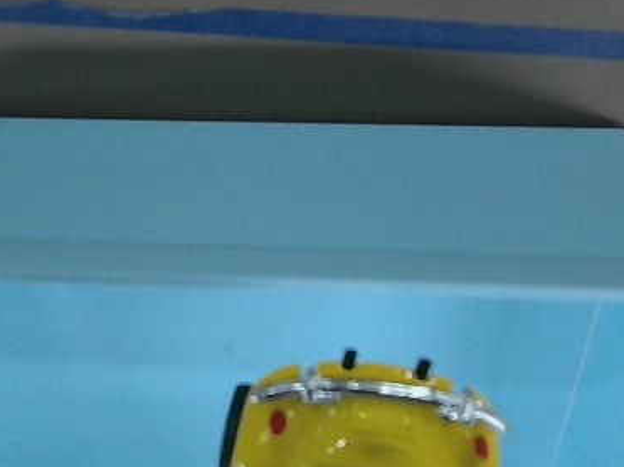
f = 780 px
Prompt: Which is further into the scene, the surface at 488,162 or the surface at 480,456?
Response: the surface at 488,162

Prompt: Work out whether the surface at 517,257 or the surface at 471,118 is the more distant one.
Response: the surface at 471,118

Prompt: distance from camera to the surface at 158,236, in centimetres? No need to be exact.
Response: approximately 21 centimeters

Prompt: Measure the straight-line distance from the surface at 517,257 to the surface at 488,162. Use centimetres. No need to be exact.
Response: approximately 6 centimeters

